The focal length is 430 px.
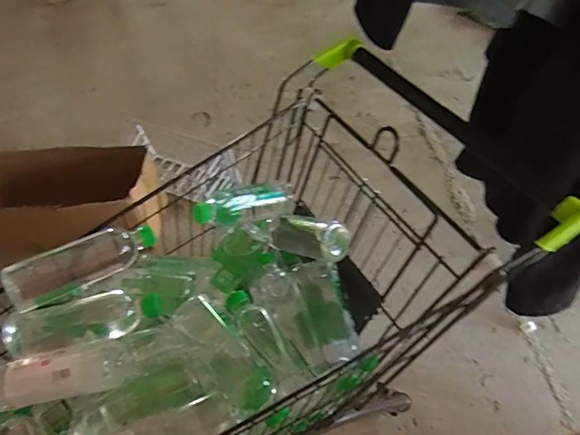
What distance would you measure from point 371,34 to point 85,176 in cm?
117.4

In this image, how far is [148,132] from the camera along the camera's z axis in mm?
1699

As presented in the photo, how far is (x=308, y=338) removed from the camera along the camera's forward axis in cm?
73.1

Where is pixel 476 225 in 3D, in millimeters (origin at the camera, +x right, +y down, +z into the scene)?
(722, 32, 1648)

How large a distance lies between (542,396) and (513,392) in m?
0.085

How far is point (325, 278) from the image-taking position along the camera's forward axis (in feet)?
2.320

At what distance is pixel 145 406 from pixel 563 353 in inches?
51.36

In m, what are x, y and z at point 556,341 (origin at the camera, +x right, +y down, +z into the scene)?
(0.840, 0.390, 1.345)

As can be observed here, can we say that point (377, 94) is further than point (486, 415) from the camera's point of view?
Yes

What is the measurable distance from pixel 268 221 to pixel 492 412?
0.925 meters

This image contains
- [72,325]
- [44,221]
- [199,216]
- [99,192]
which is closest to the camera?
[72,325]

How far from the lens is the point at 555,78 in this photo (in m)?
0.827

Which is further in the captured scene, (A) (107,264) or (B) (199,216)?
(B) (199,216)

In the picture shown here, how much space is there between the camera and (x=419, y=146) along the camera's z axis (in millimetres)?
1909

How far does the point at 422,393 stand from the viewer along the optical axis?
1216 mm

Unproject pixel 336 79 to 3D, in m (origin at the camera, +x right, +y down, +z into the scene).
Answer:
(0.233, -0.696, 2.157)

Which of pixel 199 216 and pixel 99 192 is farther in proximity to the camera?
pixel 99 192

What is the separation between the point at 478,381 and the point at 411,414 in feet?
0.765

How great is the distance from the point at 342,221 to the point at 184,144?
122.6 cm

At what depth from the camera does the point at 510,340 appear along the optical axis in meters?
1.334

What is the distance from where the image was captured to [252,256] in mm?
703

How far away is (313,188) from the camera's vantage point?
0.742 metres

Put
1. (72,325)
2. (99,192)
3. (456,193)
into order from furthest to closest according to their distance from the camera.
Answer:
1. (456,193)
2. (99,192)
3. (72,325)
